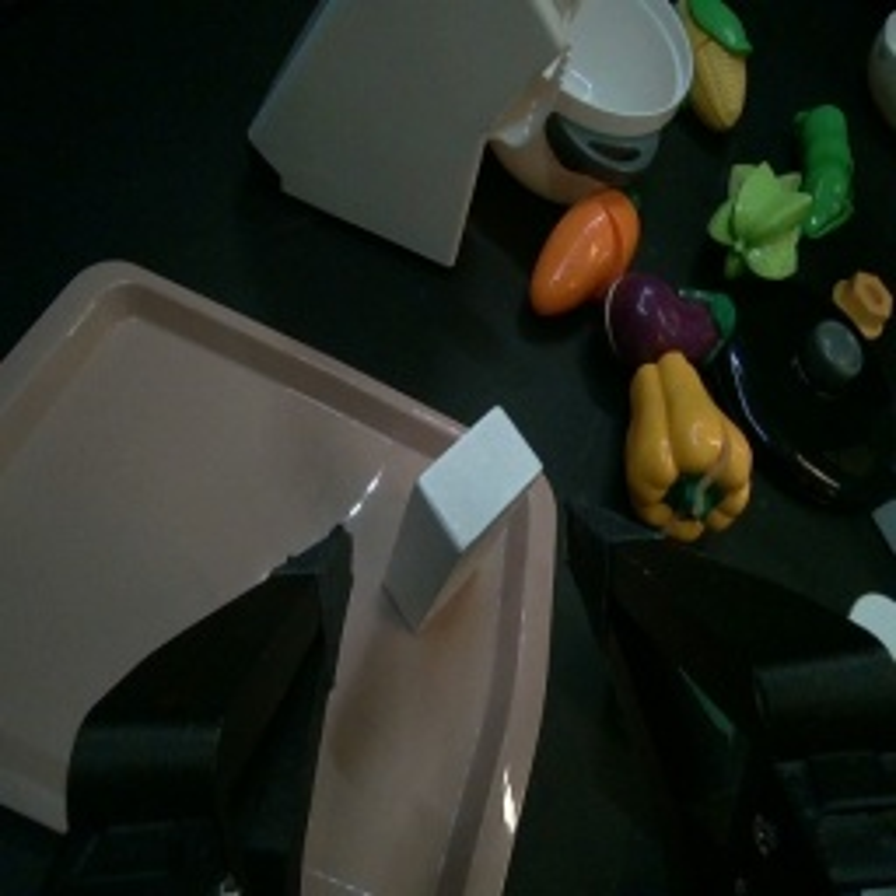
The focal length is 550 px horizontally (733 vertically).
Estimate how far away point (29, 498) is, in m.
0.206
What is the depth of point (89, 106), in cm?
28.1
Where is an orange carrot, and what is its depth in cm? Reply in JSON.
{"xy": [582, 250], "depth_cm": 28.0}
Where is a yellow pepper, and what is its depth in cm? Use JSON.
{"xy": [684, 439], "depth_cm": 22.4}
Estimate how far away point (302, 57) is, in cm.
23.5
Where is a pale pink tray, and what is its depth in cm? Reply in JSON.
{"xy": [211, 530], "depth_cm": 21.6}
